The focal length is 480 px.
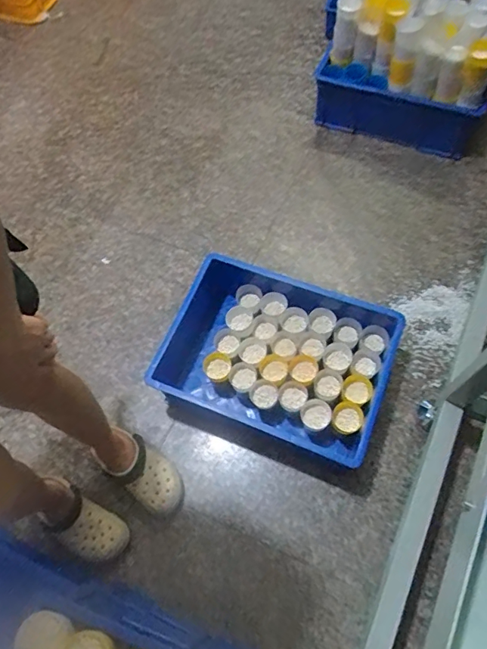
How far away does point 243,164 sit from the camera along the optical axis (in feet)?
4.60

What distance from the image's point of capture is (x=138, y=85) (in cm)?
154.0

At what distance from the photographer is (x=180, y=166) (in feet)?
4.66

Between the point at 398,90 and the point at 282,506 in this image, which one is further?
the point at 398,90

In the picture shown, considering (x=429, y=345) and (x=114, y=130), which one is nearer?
(x=429, y=345)

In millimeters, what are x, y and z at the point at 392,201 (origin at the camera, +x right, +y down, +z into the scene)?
(415, -341, 1325)

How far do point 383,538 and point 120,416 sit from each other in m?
0.63

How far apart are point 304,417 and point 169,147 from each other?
92.8 centimetres

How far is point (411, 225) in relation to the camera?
1.28 meters

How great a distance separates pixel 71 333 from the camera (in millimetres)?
1213

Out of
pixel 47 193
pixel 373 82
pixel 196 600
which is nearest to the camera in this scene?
pixel 196 600

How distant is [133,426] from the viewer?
1.10m

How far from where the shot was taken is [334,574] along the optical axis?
3.162ft

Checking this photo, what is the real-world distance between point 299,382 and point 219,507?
32.3 cm

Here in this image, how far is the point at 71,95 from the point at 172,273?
72.9 cm

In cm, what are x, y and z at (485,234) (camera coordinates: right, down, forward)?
(64.8, -23.9, 127.5)

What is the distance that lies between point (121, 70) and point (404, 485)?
1.50 m

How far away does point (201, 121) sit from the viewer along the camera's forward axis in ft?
4.83

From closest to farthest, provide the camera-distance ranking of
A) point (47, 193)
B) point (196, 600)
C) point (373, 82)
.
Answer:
point (196, 600) → point (373, 82) → point (47, 193)

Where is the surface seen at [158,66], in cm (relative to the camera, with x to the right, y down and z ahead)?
(-27.9, -84.4, 156.4)

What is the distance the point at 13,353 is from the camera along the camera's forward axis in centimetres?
54.5

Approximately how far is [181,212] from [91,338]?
1.410 feet
